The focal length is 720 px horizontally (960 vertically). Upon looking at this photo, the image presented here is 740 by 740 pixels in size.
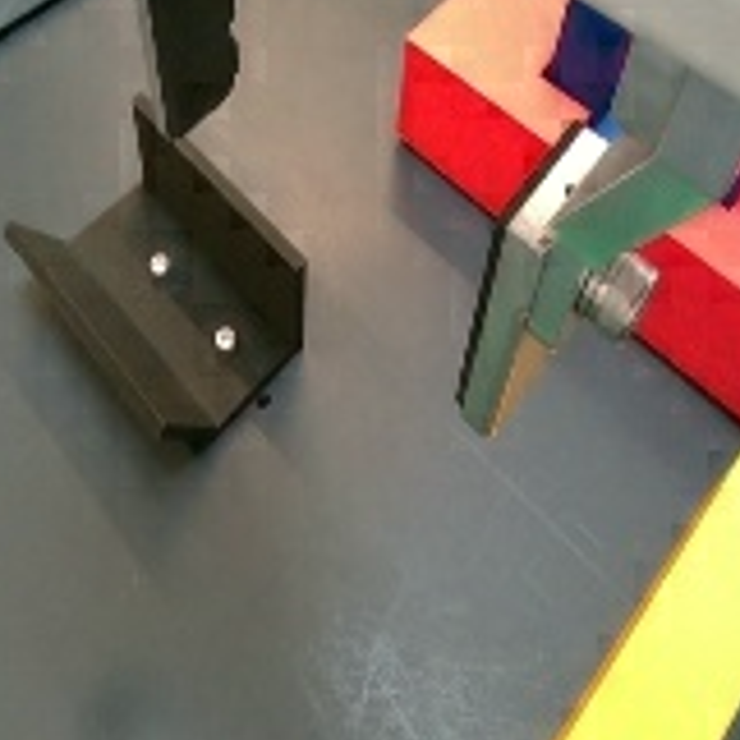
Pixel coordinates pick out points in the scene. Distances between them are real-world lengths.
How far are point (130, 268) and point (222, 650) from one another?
0.527ft

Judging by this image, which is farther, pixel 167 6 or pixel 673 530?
pixel 673 530

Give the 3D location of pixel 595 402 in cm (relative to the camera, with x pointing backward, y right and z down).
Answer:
(-36.2, 10.8, 1.2)

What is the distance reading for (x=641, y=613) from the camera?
287mm

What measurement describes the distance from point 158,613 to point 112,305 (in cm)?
12.1

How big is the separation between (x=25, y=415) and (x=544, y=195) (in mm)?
286

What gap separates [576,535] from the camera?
1.080 ft

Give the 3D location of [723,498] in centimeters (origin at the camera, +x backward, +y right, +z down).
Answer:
(-30.2, 14.1, 3.9)

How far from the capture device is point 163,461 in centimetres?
32.3

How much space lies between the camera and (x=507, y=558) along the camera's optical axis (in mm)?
321

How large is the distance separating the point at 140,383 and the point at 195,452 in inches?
1.57

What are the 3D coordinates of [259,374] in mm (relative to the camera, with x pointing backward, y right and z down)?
(-343, -54, 2)

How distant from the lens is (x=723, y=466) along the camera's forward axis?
35.3 centimetres

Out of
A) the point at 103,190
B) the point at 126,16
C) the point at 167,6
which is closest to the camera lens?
the point at 167,6

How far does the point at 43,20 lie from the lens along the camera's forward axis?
45.4 cm

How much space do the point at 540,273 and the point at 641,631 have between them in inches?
7.55

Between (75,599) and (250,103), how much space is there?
9.77 inches

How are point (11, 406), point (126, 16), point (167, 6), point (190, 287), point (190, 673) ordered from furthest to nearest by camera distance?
point (126, 16) > point (190, 287) > point (11, 406) > point (190, 673) > point (167, 6)

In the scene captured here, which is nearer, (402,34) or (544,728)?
(544,728)

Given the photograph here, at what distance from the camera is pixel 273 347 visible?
0.351 metres

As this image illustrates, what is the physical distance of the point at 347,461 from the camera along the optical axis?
0.333 metres

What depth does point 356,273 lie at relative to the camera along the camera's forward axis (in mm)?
384

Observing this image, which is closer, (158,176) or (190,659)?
(190,659)
